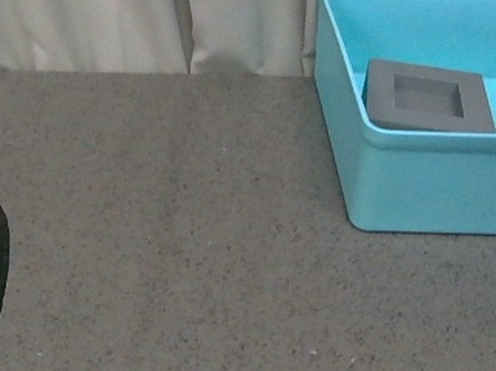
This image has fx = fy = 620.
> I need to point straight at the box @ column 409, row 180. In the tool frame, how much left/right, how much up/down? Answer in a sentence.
Go 14 cm right and 19 cm down.
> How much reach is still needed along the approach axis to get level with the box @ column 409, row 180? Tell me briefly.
Around 26 cm to go.
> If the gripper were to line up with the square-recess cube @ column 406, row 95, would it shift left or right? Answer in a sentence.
For the square-recess cube @ column 406, row 95, it's right.
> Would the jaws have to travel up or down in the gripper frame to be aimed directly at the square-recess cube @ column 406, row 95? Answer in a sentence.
Go down.
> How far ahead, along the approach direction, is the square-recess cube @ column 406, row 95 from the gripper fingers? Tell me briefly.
Looks like 34 cm.
